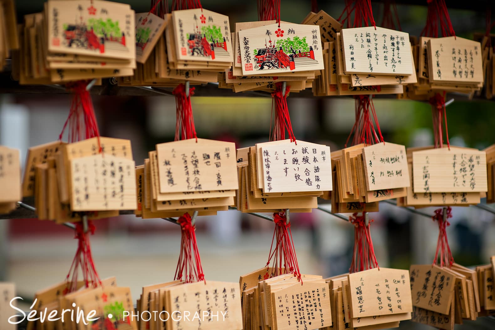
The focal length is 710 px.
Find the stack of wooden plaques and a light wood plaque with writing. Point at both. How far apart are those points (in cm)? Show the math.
Stack of wooden plaques: at (80, 179), depth: about 102.2 cm
Light wood plaque with writing: at (197, 165), depth: about 112.1 cm
Offset in the image plane: about 16.2 cm
Depth offset = 112.1 - 102.2 = 9.9 cm
Total distance = sqrt(offset in the image plane^2 + depth offset^2) = sqrt(16.2^2 + 9.9^2) = 19.0 cm
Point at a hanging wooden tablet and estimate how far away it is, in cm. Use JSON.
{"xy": [280, 49], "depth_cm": 117.5}
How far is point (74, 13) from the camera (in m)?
1.030
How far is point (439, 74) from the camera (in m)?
1.318
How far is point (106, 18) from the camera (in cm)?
105.3
